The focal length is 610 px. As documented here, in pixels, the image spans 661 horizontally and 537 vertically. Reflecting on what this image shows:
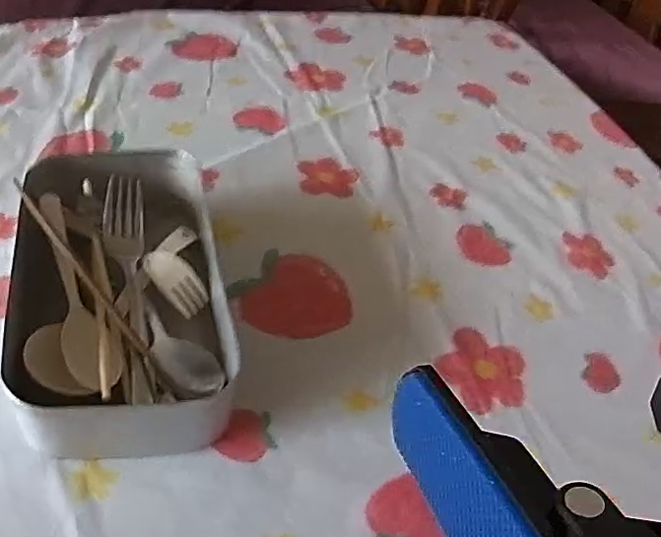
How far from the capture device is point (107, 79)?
0.58 meters

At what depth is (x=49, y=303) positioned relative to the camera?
0.35 metres

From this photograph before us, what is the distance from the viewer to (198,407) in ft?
0.93

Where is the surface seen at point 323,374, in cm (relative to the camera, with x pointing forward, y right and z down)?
(37.2, -0.3, 6.5)

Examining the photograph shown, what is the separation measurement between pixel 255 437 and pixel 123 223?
166 millimetres

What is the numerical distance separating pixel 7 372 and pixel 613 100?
1142 mm

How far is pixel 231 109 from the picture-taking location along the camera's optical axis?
56.5 centimetres

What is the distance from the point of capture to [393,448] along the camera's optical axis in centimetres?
34.4

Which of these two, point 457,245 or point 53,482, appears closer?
point 53,482

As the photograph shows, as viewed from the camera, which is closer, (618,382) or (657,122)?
(618,382)

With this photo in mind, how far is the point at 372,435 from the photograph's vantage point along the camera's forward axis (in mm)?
348

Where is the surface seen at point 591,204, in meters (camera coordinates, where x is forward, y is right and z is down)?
(0.562, 0.264, -0.055)

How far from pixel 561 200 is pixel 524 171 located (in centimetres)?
4.8

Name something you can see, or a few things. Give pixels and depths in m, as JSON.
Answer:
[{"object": "pale fork", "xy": [178, 275], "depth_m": 0.369}, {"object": "flowered cloth", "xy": [399, 147], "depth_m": 0.568}, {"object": "grey bin", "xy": [118, 418], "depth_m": 0.272}, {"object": "metal spoon", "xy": [186, 358], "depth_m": 0.353}, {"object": "counter", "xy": [497, 166], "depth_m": 0.575}, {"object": "metal fork", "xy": [124, 215], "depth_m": 0.387}]

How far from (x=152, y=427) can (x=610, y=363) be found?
33.0cm

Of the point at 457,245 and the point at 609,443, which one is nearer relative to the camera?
the point at 609,443

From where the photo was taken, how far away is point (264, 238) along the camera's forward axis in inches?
17.62

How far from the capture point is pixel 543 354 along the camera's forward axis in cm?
41.6
